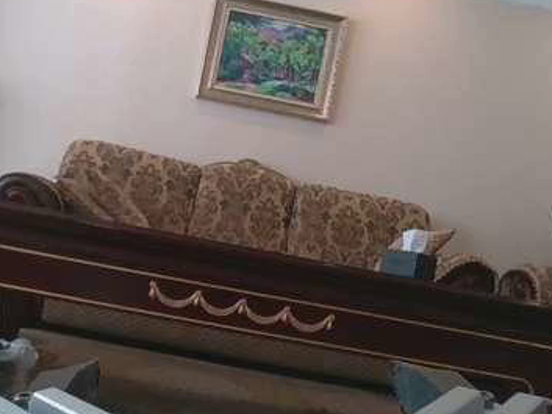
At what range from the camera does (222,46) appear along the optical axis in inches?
143.47

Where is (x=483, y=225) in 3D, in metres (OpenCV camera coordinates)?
(1.224, 0.115, 3.764)

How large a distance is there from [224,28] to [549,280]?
2.25 metres

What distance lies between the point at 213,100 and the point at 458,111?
1468 mm

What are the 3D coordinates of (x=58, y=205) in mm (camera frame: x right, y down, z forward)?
(-935, -7, 2561)

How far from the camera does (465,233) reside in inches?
146.51

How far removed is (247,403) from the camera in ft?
6.58

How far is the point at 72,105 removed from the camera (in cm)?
351.8

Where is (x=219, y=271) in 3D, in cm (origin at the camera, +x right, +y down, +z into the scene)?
(-13.6, 15.4, 145.5)

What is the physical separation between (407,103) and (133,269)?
106.07 inches

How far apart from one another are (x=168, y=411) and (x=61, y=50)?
254.7 centimetres

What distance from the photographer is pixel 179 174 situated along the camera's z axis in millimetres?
3290

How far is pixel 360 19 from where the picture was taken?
3770 mm

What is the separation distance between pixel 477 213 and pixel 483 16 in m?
1.19

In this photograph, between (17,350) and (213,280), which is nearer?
(17,350)

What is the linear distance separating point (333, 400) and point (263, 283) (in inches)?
42.38

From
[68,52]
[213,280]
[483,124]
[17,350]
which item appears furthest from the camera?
[483,124]

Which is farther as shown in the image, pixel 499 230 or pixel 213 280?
pixel 499 230

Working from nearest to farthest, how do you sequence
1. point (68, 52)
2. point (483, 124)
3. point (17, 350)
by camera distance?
1. point (17, 350)
2. point (68, 52)
3. point (483, 124)

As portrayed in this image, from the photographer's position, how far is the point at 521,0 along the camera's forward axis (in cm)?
390.0

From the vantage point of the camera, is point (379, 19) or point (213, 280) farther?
point (379, 19)

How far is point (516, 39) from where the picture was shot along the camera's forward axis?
152.71 inches

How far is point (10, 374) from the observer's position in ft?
3.04
